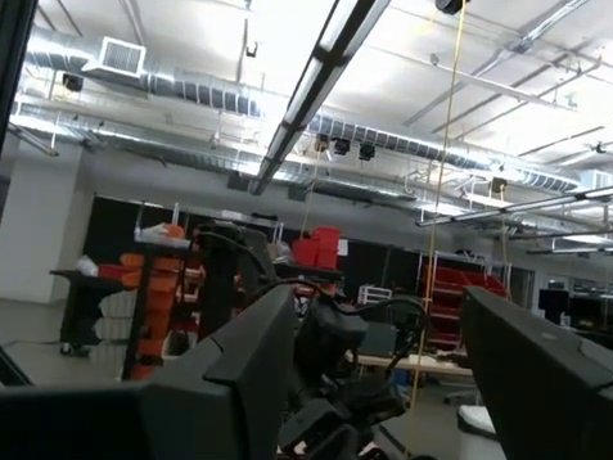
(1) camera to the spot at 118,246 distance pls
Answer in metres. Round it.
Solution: 4.6m
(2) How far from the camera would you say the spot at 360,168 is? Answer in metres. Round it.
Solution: 5.1m
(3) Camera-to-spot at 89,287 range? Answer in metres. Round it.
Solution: 3.8m
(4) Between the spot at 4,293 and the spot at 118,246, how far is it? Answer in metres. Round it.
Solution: 1.5m
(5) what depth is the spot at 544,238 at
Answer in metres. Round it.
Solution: 5.4m
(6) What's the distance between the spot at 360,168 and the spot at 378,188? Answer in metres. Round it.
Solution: 0.4m
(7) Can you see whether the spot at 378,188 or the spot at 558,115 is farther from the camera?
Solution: The spot at 378,188
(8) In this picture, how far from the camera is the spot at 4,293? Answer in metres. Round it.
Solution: 4.8m
